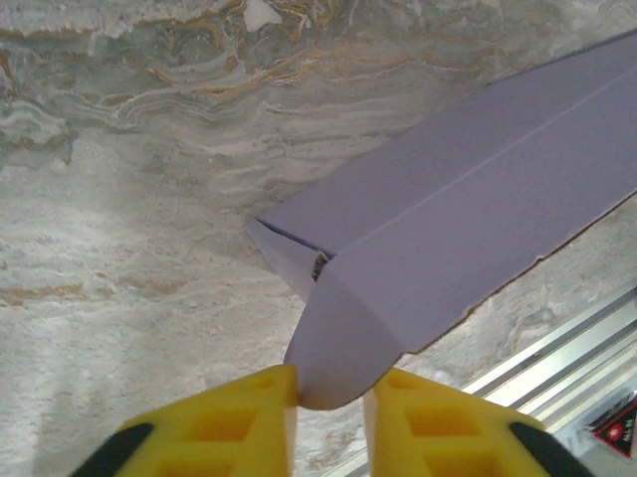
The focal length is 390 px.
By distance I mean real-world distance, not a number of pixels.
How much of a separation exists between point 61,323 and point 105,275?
35mm

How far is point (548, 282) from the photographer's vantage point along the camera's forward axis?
12.40 inches

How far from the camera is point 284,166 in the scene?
240 millimetres

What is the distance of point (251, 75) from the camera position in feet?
0.75

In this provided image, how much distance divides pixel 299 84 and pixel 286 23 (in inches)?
1.41

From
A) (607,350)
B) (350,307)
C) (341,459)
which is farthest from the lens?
(607,350)

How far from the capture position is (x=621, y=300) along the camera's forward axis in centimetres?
34.4

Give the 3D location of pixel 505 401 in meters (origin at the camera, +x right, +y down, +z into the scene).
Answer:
(0.149, 0.134, 0.317)

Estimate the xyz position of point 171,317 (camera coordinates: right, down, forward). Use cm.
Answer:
(-9.0, 4.7, 23.1)

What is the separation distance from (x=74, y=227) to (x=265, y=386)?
0.605 ft

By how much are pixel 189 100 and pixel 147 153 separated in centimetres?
3.8

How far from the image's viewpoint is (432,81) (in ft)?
0.86

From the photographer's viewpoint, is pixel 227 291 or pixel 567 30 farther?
pixel 567 30

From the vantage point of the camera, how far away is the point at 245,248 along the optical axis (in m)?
0.24

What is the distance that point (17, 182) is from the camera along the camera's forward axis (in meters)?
0.20

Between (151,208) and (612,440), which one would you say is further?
(612,440)

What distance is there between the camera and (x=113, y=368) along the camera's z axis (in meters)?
0.23
